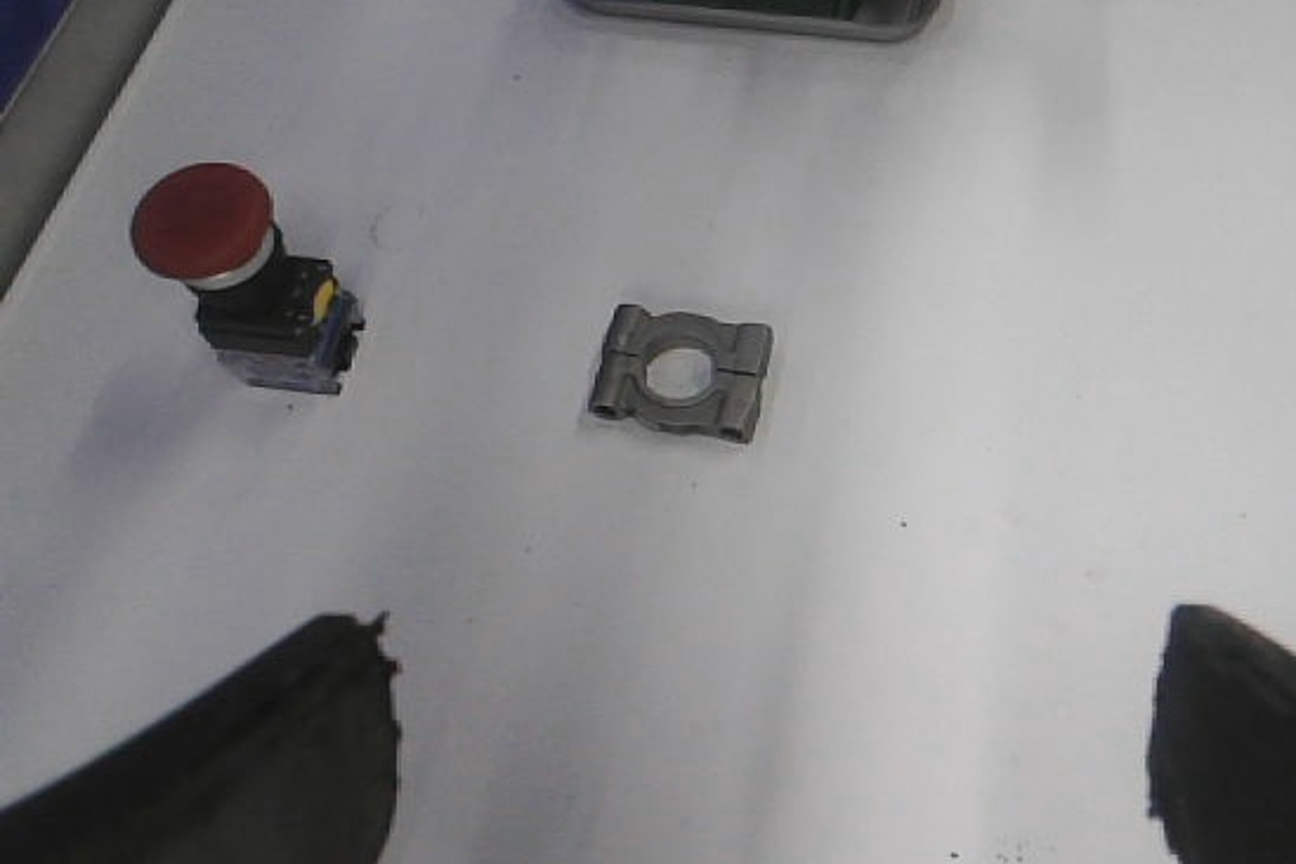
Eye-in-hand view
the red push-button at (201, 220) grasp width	37 millimeters
